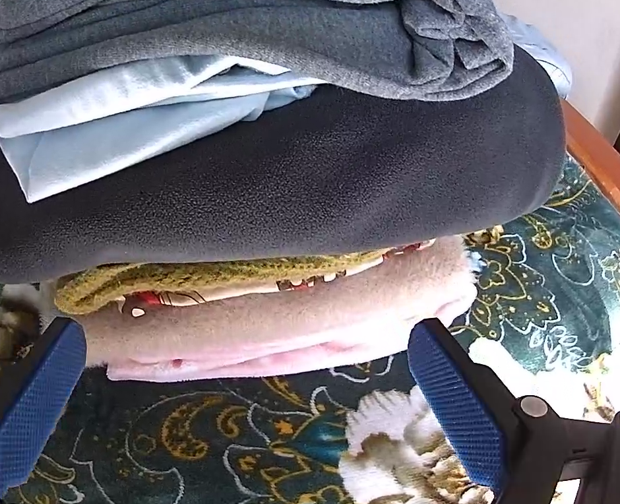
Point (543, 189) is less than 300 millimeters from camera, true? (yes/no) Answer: yes
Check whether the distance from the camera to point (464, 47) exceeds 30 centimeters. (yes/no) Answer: no
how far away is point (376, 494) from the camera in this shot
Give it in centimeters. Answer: 26.2 centimeters
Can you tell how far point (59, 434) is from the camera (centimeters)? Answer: 26.0 centimeters
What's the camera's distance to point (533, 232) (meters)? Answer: 0.424 meters
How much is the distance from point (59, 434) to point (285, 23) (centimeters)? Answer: 33.0 centimeters
